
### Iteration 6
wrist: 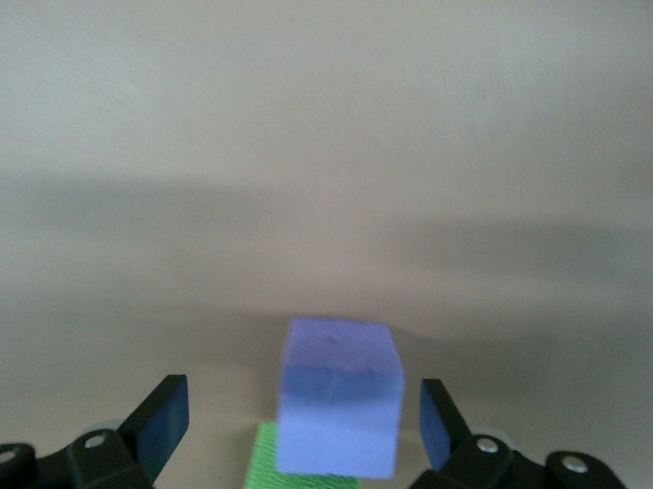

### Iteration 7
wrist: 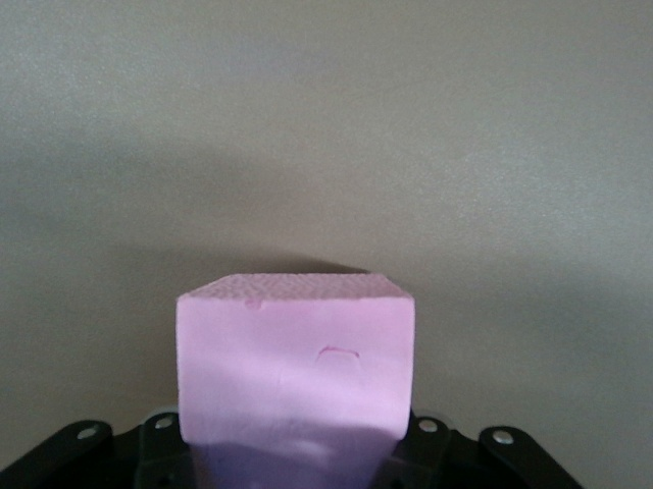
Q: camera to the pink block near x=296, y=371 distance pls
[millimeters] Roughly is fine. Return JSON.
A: {"value_mm": 98}
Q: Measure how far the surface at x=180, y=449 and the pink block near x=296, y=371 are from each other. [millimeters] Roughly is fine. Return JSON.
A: {"value_mm": 33}
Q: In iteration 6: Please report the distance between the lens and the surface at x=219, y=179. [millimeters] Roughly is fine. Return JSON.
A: {"value_mm": 220}

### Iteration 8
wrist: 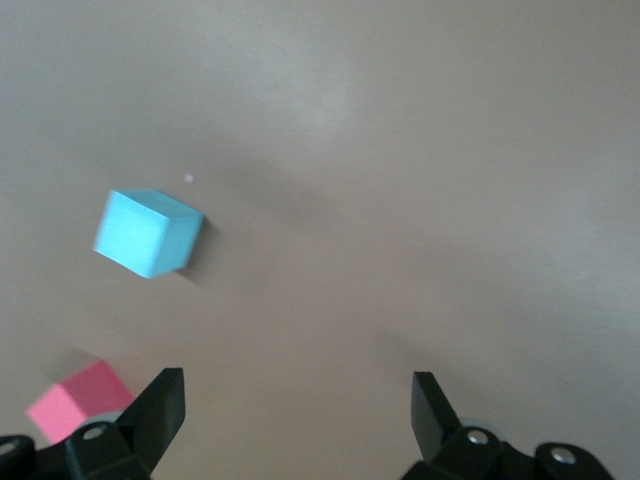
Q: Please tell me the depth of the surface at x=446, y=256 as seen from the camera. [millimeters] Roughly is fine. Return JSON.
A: {"value_mm": 342}
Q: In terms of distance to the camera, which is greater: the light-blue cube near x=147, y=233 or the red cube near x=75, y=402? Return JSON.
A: {"value": "red cube"}

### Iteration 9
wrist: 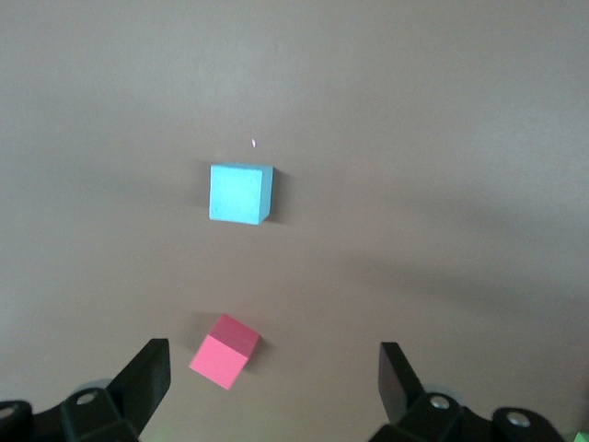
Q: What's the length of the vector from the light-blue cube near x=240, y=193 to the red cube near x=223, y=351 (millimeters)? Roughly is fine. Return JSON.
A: {"value_mm": 208}
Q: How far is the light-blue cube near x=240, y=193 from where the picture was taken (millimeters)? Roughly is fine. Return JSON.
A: {"value_mm": 399}
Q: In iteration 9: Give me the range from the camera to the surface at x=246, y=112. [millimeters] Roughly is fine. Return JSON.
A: {"value_mm": 434}
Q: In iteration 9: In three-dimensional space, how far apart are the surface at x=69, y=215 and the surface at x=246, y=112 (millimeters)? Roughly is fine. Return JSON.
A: {"value_mm": 295}
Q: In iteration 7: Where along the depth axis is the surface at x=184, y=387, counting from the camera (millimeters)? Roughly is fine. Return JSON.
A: {"value_mm": 98}
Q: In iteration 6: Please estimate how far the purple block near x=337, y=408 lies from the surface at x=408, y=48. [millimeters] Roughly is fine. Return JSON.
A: {"value_mm": 185}
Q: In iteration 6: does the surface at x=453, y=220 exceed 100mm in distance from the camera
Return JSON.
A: {"value": true}
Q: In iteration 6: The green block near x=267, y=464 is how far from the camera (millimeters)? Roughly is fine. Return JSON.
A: {"value_mm": 234}
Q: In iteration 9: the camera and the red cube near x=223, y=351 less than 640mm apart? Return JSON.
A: {"value": true}
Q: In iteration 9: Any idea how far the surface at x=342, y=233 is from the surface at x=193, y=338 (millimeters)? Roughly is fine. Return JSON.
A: {"value_mm": 272}
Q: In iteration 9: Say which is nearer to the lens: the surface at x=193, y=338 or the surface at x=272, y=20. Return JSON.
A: {"value": "surface at x=272, y=20"}
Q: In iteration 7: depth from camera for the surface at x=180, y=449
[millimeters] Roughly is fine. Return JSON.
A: {"value_mm": 94}
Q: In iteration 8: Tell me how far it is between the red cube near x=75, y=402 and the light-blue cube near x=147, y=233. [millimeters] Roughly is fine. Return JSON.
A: {"value_mm": 206}
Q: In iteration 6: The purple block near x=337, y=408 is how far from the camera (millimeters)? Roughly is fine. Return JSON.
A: {"value_mm": 187}
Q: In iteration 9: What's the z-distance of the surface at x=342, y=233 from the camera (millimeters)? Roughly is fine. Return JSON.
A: {"value_mm": 456}
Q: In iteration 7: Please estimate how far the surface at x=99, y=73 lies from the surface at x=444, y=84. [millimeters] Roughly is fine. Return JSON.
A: {"value_mm": 129}
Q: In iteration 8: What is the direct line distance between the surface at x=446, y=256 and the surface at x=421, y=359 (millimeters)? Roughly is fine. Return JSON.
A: {"value_mm": 101}
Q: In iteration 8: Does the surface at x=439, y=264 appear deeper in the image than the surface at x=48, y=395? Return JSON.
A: {"value": false}
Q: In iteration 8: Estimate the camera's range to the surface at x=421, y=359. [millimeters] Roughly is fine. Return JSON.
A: {"value_mm": 363}
